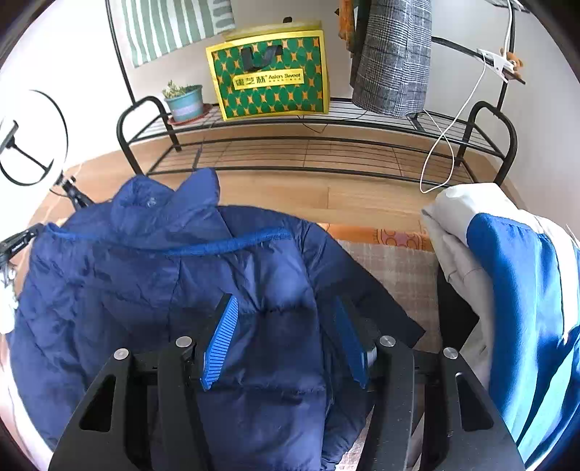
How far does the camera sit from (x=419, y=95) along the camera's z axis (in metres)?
0.390

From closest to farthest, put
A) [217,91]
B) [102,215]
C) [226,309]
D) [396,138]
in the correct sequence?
[226,309] → [102,215] → [217,91] → [396,138]

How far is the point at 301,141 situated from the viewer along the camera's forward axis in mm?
869

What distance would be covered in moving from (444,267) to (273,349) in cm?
13.8

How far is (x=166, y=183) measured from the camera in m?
0.831

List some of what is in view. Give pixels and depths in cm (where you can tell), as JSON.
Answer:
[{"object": "checked cloth", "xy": [392, 268], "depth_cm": 19.3}, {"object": "black wire rack", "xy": [326, 152]}, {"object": "navy puffer jacket", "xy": [174, 290], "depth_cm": 17.7}]

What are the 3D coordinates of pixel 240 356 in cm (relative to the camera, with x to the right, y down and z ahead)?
(-3.2, 8.3, 13.9)

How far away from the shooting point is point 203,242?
0.654 ft

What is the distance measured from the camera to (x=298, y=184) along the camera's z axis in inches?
29.45

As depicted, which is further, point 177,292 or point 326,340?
point 177,292

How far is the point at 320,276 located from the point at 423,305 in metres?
0.104

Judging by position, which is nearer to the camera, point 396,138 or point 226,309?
point 226,309

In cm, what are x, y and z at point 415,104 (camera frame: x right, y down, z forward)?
(31.7, -32.9, 39.9)

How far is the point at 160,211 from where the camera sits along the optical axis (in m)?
0.240

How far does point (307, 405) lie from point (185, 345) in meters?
0.084

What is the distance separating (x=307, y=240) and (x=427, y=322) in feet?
0.425

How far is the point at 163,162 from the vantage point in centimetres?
94.9

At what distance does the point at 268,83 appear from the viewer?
1.634ft
